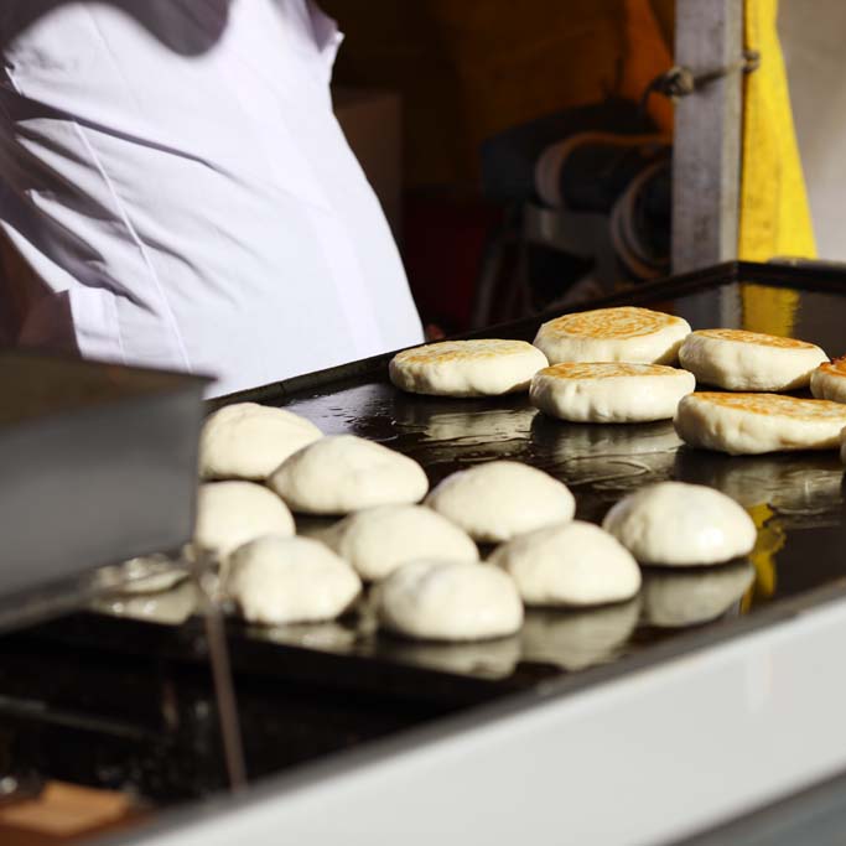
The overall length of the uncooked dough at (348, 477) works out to 0.08 m.
